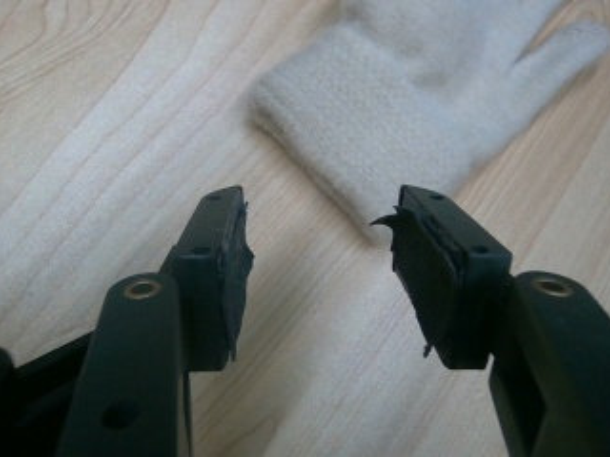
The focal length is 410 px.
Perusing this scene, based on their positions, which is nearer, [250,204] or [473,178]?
[250,204]

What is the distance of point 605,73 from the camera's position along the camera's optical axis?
0.205 meters

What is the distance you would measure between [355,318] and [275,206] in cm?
4.7

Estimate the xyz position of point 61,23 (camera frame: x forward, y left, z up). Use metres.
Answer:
(0.147, 0.089, 0.075)

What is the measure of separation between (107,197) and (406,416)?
0.121 meters

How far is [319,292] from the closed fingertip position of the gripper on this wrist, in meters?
0.031

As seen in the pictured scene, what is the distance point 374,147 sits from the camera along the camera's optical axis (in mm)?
146

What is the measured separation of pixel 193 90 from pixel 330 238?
0.244ft

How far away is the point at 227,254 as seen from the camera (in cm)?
8.4

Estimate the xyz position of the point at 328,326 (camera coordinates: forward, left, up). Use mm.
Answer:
(137, -8, -32)

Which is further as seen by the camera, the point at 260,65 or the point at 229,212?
the point at 260,65

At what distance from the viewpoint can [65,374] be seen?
0.213 feet

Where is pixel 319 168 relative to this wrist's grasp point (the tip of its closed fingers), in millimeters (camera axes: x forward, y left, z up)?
(31, 2, 27)

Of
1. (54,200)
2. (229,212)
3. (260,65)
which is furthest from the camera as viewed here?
(260,65)

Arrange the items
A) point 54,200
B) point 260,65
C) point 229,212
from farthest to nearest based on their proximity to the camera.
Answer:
point 260,65 → point 54,200 → point 229,212

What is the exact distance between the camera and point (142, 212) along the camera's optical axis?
0.437ft

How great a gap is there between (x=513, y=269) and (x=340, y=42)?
0.353 ft

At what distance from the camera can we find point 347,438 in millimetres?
129

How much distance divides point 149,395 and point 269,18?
0.524 feet

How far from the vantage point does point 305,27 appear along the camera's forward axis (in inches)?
6.78

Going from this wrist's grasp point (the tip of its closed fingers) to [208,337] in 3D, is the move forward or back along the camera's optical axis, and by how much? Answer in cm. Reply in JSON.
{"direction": "back", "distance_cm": 3.3}

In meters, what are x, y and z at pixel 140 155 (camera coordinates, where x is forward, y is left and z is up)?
(0.139, 0.056, 0.025)

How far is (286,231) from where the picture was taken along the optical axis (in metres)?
0.143

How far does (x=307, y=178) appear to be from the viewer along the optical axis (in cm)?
15.2

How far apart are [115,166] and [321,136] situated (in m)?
0.070

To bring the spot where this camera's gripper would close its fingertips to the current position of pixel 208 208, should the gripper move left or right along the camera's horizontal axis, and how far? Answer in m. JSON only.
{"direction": "left", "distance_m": 0.030}

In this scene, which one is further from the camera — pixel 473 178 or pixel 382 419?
pixel 473 178
